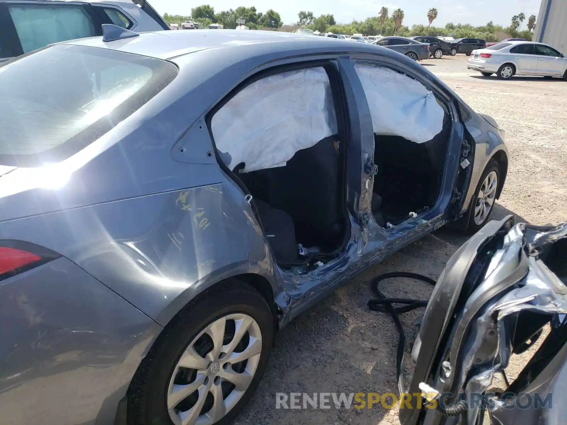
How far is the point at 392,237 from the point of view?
298 cm

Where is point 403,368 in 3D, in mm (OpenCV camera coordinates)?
(654, 849, 2420)

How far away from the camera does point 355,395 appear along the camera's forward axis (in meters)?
2.29

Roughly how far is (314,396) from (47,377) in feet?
4.35

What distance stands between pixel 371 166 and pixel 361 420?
1380 millimetres

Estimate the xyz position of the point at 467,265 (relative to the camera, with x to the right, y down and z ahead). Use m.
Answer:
(0.65, 0.19, 1.58)

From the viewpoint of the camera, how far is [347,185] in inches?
105

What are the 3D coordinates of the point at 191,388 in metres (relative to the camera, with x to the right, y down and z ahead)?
(-0.37, 0.71, 1.78)

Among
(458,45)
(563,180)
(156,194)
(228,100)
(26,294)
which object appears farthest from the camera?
(458,45)

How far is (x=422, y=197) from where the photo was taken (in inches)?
143

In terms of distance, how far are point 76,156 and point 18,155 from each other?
0.70 ft

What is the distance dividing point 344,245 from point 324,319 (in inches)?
20.2

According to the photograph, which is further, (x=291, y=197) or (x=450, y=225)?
(x=450, y=225)

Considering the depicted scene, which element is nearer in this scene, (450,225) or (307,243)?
(307,243)

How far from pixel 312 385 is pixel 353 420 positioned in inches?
10.8

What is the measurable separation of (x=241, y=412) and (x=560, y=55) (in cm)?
1981

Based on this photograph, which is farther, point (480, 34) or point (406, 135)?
point (480, 34)

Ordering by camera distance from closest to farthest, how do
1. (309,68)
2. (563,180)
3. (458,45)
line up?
(309,68), (563,180), (458,45)

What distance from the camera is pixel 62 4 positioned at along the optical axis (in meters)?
5.30

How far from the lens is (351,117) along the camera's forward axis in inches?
102

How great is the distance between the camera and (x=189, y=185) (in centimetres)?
169

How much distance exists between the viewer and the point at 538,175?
5770 millimetres

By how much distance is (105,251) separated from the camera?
56.7 inches
